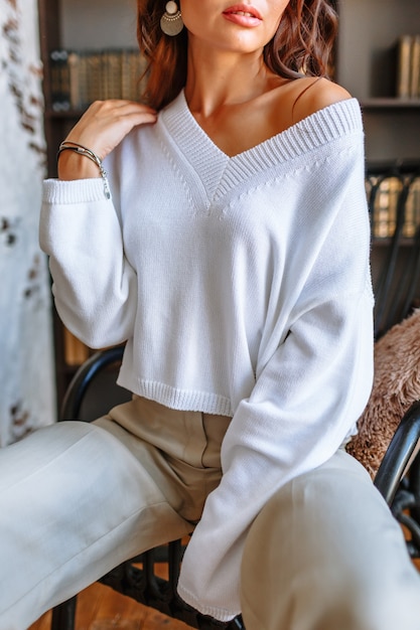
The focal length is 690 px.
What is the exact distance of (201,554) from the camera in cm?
88

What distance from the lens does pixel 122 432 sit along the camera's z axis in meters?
1.08

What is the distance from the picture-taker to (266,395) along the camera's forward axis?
0.89 metres

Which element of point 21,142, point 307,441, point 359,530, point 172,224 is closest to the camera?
point 359,530

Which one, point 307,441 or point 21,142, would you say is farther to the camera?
point 21,142

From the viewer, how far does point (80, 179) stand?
103cm

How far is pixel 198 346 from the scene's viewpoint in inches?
39.6

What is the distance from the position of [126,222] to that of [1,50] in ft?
4.24

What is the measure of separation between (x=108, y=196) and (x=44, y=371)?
1667mm

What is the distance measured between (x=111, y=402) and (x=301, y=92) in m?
2.20

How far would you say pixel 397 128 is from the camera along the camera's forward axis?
2.83 metres

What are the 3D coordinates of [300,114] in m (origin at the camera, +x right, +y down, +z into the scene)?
(0.13, -0.28, 0.97)

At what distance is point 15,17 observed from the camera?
7.16 ft

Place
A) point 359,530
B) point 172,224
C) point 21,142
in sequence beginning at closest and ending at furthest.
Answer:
point 359,530 < point 172,224 < point 21,142

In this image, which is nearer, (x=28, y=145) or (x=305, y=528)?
(x=305, y=528)

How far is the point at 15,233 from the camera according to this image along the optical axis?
2234 millimetres

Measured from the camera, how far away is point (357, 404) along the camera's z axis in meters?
0.89

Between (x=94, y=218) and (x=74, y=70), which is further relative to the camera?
(x=74, y=70)

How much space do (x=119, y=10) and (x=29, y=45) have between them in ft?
1.60

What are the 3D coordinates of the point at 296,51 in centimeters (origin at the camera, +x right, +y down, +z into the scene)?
(14, -42, 110)

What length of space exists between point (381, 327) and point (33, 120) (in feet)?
4.55

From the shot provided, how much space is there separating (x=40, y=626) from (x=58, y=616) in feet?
1.89

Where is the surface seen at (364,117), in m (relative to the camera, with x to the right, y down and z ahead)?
(0.63, -0.81, 2.80)
